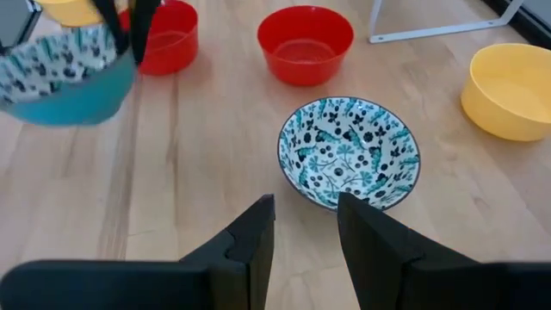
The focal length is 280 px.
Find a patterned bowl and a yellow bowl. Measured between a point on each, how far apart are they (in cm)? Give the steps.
Patterned bowl: pixel (349, 150), depth ≈ 28.8 cm
Yellow bowl: pixel (505, 96), depth ≈ 33.2 cm
Difference in the image plane ≈ 21.1 cm
Depth difference = 33.2 - 28.8 = 4.4 cm
Distance = √(difference in the image plane² + depth difference²) = √(21.1² + 4.4²) = 21.6 cm
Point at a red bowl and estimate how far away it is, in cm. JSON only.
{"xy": [305, 33], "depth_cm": 39.5}
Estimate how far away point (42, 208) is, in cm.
27.7
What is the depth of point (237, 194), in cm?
27.9
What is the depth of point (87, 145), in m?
0.319
